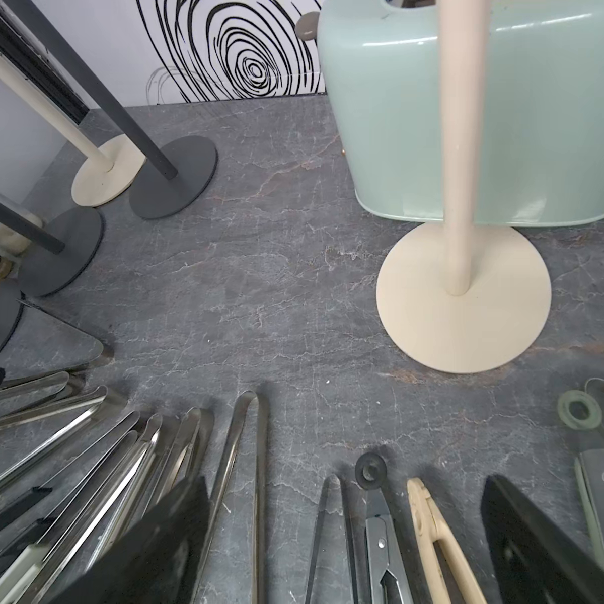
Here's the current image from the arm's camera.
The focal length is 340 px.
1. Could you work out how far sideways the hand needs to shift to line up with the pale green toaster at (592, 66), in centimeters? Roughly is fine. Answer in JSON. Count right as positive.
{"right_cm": 13}
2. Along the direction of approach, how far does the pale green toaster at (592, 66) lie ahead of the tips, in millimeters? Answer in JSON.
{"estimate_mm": 145}
